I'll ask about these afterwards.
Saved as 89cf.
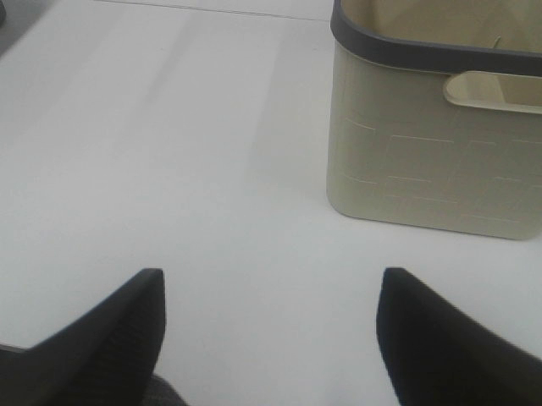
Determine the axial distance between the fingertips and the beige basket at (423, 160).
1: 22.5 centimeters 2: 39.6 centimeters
1: 22.5 centimeters

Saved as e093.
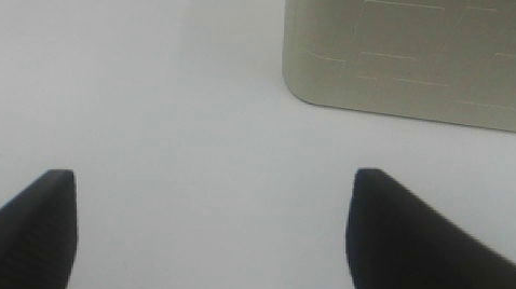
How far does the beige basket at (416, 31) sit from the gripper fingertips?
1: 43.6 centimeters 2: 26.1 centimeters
2: 26.1 centimeters

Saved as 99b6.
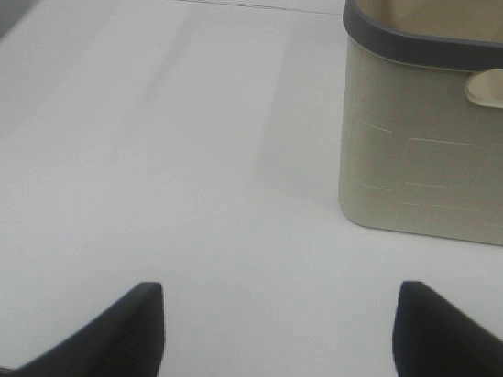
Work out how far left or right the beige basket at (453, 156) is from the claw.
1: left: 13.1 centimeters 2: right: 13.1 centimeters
2: right: 13.1 centimeters

